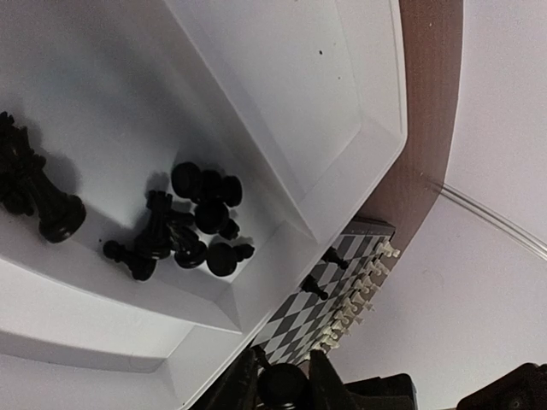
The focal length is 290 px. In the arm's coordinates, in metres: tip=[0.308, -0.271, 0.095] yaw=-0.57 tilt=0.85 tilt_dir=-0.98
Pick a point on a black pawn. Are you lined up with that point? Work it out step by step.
Black pawn: at (141, 266)
Going straight down, the gripper lands at: (173, 253)
Error right in the picture ≈ -0.017 m
Error up in the picture ≈ 0.006 m, after correcting for the viewing angle (in raw pixels, the point is below the landing spot)
Picture right, in the arm's axes = (cos(yaw), sin(yaw)) = (cos(-0.57), sin(-0.57)) = (0.842, -0.540)
Picture up, in the arm's axes = (-sin(yaw), cos(yaw)) = (0.540, 0.842)
Move = error right · picture right + error up · picture up = -0.017 · (0.842, -0.540) + 0.006 · (0.540, 0.842) = (-0.011, 0.014) m
Goal = tip + move = (0.308, -0.271) + (-0.011, 0.014) = (0.297, -0.257) m
Distance to move = √((-0.011)² + 0.014²) = 0.018 m
Lined up (within 0.02 m)? 0.018 < 0.02, so yes
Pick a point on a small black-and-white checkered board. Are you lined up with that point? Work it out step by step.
Small black-and-white checkered board: at (291, 332)
Going straight down, the gripper lands at: (173, 253)
Error right in the picture ≈ 0.087 m
Error up in the picture ≈ -0.212 m
Picture right, in the arm's axes = (cos(yaw), sin(yaw)) = (cos(-0.57), sin(-0.57)) = (0.842, -0.540)
Picture up, in the arm's axes = (-sin(yaw), cos(yaw)) = (0.540, 0.842)
Move = error right · picture right + error up · picture up = 0.087 · (0.842, -0.540) + (-0.212) · (0.540, 0.842) = (-0.041, -0.225) m
Goal = tip + move = (0.308, -0.271) + (-0.041, -0.225) = (0.267, -0.496) m
Distance to move = √((-0.041)² + (-0.225)²) = 0.229 m
Lined up (within 0.02 m)? 0.229 ≥ 0.02, so no
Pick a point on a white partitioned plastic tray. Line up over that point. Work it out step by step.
White partitioned plastic tray: at (279, 94)
Going straight down, the gripper lands at: (173, 253)
Error right in the picture ≈ 0.081 m
Error up in the picture ≈ 0.054 m
Picture right, in the arm's axes = (cos(yaw), sin(yaw)) = (cos(-0.57), sin(-0.57)) = (0.842, -0.540)
Picture up, in the arm's axes = (-sin(yaw), cos(yaw)) = (0.540, 0.842)
Move = error right · picture right + error up · picture up = 0.081 · (0.842, -0.540) + 0.054 · (0.540, 0.842) = (0.097, 0.002) m
Goal = tip + move = (0.308, -0.271) + (0.097, 0.002) = (0.405, -0.269) m
Distance to move = √(0.097² + 0.002²) = 0.097 m
Lined up already (within 0.02 m)? 0.097 ≥ 0.02, so no
